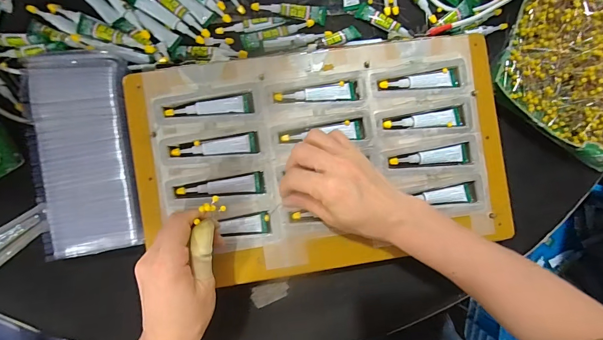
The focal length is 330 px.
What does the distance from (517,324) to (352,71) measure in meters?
0.28

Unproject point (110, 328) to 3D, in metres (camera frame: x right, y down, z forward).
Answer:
(-0.207, 0.172, 0.362)

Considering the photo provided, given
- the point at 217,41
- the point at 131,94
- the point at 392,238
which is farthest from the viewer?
the point at 217,41

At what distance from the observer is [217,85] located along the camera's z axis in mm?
339

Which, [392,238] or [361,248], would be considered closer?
[392,238]

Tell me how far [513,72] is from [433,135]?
139 mm

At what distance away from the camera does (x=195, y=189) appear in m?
0.34

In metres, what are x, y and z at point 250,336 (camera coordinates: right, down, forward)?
(-0.059, 0.191, 0.384)

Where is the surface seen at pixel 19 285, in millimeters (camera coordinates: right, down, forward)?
(-307, 125, 363)

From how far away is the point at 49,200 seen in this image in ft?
1.13

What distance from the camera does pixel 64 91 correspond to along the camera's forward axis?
336 mm

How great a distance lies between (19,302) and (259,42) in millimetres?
385

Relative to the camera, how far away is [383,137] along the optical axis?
1.154 ft

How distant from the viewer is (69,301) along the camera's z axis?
0.37m

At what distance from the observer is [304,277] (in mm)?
384

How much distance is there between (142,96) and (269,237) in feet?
0.63

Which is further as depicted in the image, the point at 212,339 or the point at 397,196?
the point at 212,339

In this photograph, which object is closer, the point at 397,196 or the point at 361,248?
the point at 397,196

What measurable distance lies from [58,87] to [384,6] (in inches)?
14.11

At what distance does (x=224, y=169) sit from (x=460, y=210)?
25.3 cm

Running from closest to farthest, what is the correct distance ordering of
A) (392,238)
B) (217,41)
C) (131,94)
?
(392,238)
(131,94)
(217,41)

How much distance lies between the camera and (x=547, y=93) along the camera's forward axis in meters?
0.40

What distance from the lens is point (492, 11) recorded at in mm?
392
